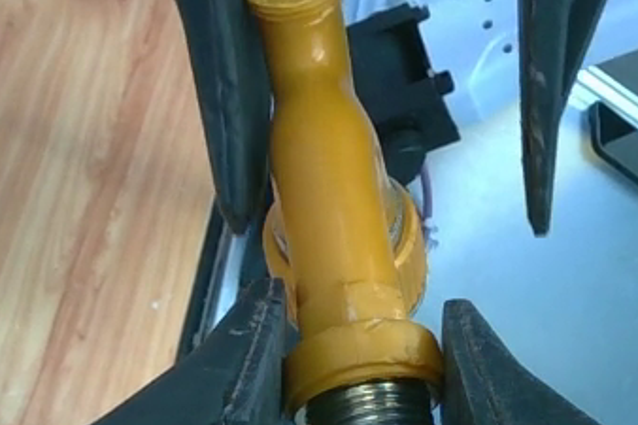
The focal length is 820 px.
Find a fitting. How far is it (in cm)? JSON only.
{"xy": [342, 231], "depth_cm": 13.9}
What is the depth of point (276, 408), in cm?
9.3
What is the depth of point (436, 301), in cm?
60.1
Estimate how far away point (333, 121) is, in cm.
15.2
